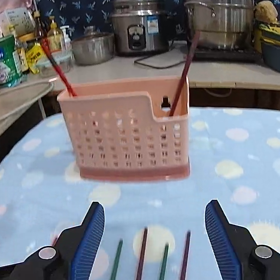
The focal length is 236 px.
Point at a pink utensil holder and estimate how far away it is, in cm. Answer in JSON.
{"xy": [129, 137], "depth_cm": 33.0}
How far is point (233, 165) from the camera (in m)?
0.380
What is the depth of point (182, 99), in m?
0.348
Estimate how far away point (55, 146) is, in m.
0.479
